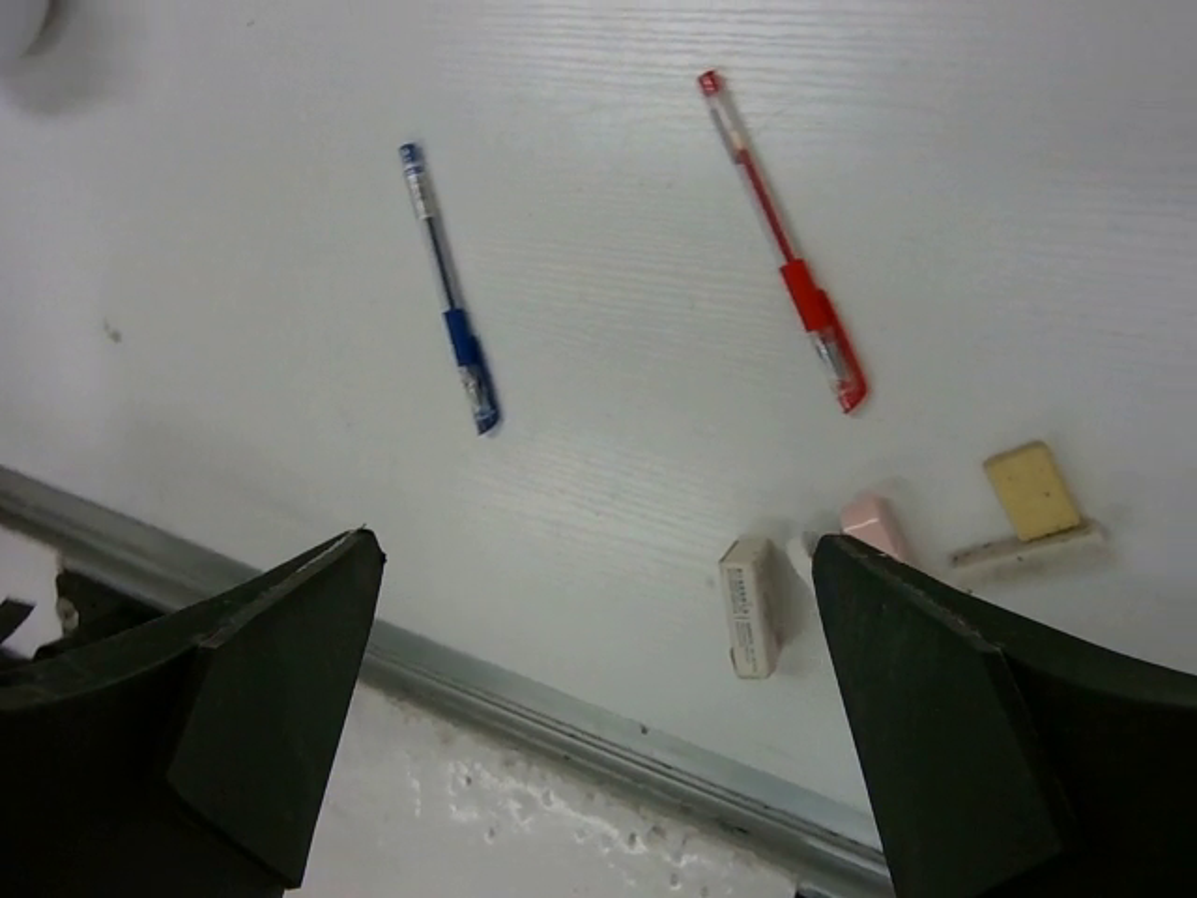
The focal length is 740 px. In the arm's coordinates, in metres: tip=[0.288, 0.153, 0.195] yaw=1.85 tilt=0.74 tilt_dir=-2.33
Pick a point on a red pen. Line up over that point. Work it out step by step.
Red pen: pixel (812, 304)
Spot straight below the gripper: (788, 400)
Error right in the picture ≈ 0.009 m
Error up in the picture ≈ 0.041 m
Picture right, in the arm's axes = (cos(yaw), sin(yaw)) = (cos(1.85), sin(1.85)) = (-0.276, 0.961)
Picture up, in the arm's axes = (-sin(yaw), cos(yaw)) = (-0.961, -0.276)
Move = error right · picture right + error up · picture up = 0.009 · (-0.276, 0.961) + 0.041 · (-0.961, -0.276) = (-0.042, -0.003) m
Goal = tip + move = (0.288, 0.153) + (-0.042, -0.003) = (0.246, 0.150) m
Distance to move = √((-0.042)² + (-0.003)²) = 0.042 m
Lined up before the move (within 0.02 m)? 0.042 ≥ 0.02, so no
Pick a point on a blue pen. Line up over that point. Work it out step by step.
Blue pen: pixel (468, 350)
Spot straight below the gripper: (788, 400)
Error right in the picture ≈ -0.159 m
Error up in the picture ≈ 0.016 m
Picture right, in the arm's axes = (cos(yaw), sin(yaw)) = (cos(1.85), sin(1.85)) = (-0.276, 0.961)
Picture up, in the arm's axes = (-sin(yaw), cos(yaw)) = (-0.961, -0.276)
Move = error right · picture right + error up · picture up = -0.159 · (-0.276, 0.961) + 0.016 · (-0.961, -0.276) = (0.029, -0.157) m
Goal = tip + move = (0.288, 0.153) + (0.029, -0.157) = (0.317, -0.004) m
Distance to move = √(0.029² + (-0.157)²) = 0.160 m
Lined up before the move (within 0.02 m)? 0.160 ≥ 0.02, so no
